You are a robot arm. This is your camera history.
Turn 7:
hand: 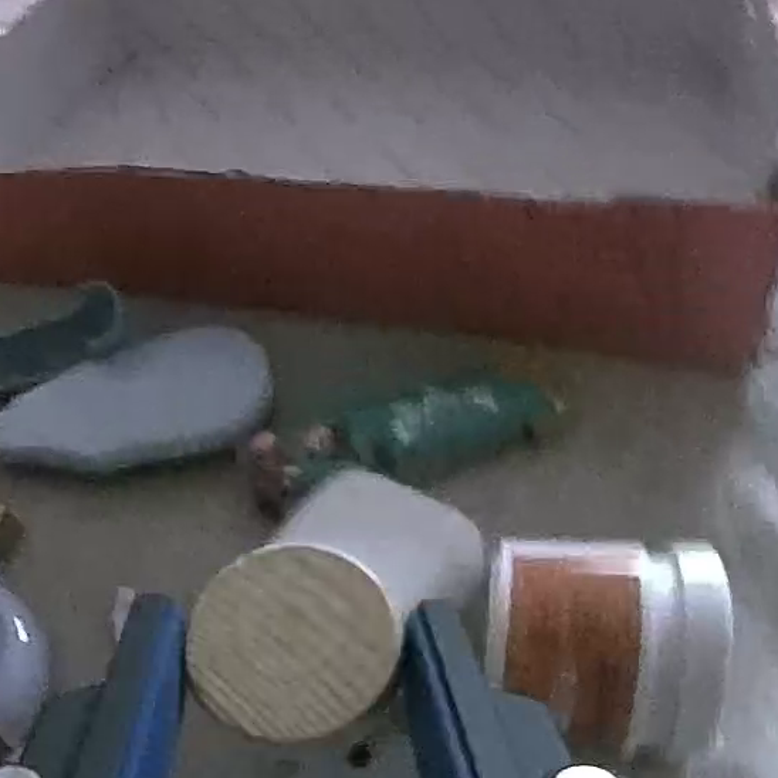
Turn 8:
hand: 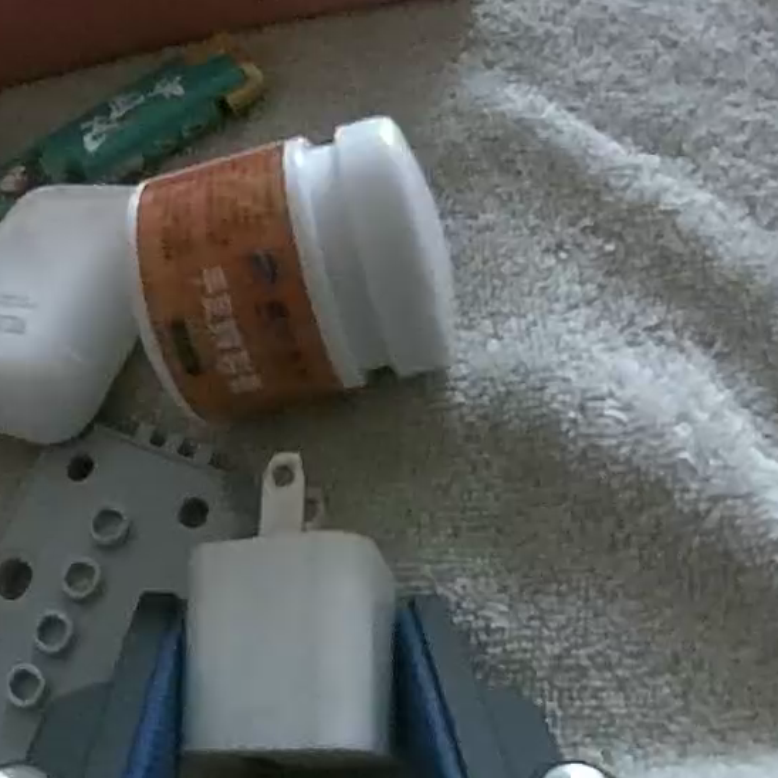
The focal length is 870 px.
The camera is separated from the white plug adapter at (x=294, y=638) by 10.2 cm.
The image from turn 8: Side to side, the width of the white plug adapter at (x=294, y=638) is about 2.6 cm.
